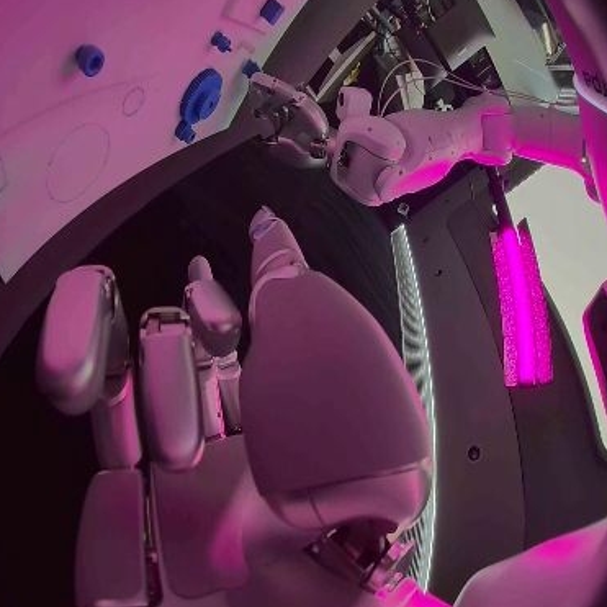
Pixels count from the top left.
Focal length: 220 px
measured depth of point (x=449, y=431) ... 1.07 m
viewer distance to point (x=414, y=239) ... 2.29 m
depth difference (point (x=383, y=270) farther than point (x=449, y=332)) ... 0.52 m
